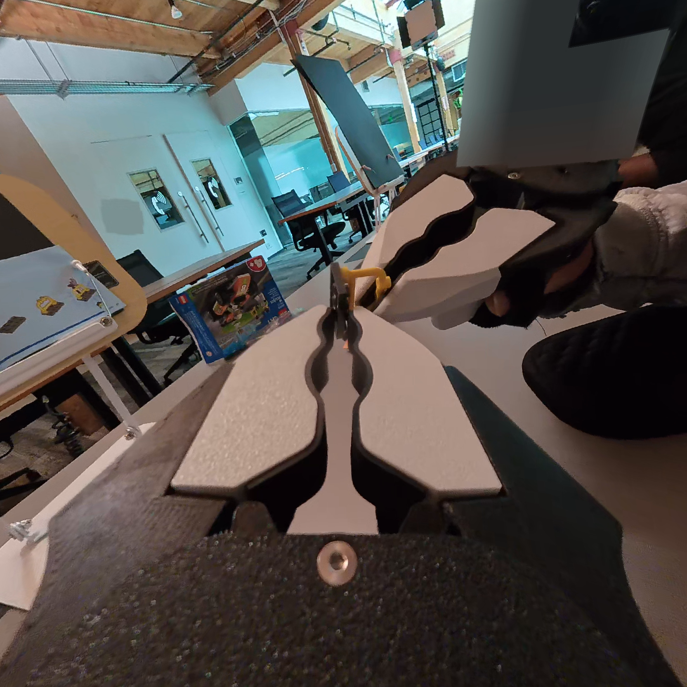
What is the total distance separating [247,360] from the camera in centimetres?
9.6

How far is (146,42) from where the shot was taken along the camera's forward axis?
4078mm

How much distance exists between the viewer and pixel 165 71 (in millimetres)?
4731

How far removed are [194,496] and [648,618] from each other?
0.213 m

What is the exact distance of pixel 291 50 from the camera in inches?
183.54

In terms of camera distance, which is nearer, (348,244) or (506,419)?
(506,419)

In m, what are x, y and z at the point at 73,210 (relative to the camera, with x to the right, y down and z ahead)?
(-3.280, -1.625, 3.993)

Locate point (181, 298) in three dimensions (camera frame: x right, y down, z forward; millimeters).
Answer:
(-286, -80, 585)

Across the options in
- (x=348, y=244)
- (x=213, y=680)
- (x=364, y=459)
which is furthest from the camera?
(x=348, y=244)

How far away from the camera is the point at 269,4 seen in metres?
4.201

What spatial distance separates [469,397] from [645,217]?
0.699 feet

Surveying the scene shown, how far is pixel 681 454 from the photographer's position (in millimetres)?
207

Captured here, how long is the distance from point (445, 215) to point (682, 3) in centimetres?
10.1

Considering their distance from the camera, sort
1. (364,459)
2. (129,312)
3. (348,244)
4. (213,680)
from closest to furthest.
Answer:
(213,680), (364,459), (129,312), (348,244)

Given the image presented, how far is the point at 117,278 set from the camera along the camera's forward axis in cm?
42.6

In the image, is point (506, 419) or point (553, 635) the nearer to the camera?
point (553, 635)

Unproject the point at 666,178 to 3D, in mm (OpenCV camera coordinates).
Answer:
(704, -360, 715)

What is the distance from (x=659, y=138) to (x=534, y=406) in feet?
2.732

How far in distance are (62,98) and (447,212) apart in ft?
18.786

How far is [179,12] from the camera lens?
12.463ft

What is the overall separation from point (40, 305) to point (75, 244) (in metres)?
0.100

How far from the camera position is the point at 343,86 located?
1.102 m

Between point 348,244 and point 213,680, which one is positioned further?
point 348,244
